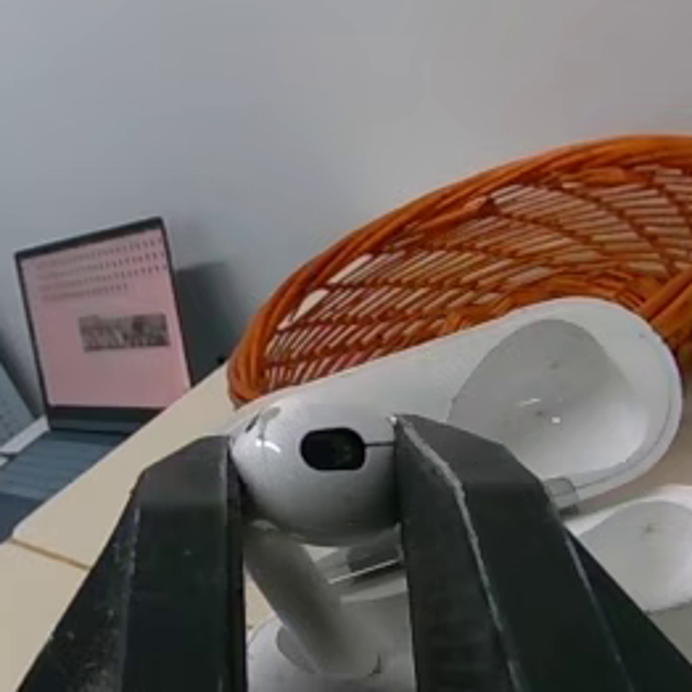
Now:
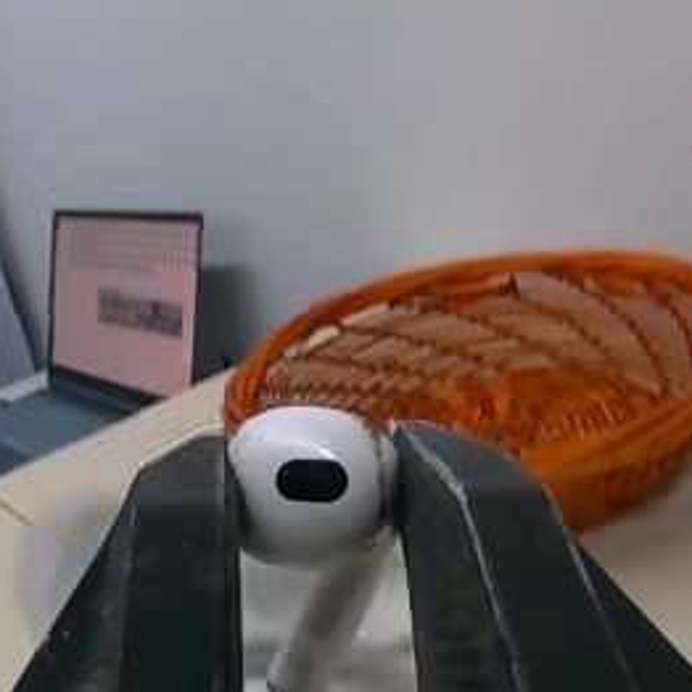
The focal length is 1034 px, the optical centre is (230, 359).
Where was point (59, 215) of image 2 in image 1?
[20, 257]
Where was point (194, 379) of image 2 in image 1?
[192, 381]
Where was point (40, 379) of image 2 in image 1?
[41, 424]
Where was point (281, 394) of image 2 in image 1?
[284, 368]
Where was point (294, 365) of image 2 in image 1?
[291, 336]
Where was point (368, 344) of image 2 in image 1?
[360, 298]
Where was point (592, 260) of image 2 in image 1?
[566, 158]
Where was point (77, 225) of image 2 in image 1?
[41, 262]
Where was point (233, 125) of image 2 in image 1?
[172, 121]
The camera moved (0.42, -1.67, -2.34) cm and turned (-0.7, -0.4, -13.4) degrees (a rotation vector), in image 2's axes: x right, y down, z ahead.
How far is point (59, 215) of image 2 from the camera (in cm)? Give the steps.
Same point in image 1: (20, 257)
Lens distortion: small
Without the rotation = (20, 257) rotated by (0.7, 0.4, 13.4) degrees = (58, 199)
Parallax in y = 199 - 215 = -16 px
Pixels from centre = 199 - 359 = -160 px
Depth = (focal length * move down - pixels from centre * move ahead) / parallax = (1034 * (-1.67) - (-160) * (-2.34)) / (-16) = (-1726.78 - 374.4) / (-16) = -2101.18 / (-16) = 131.3 cm
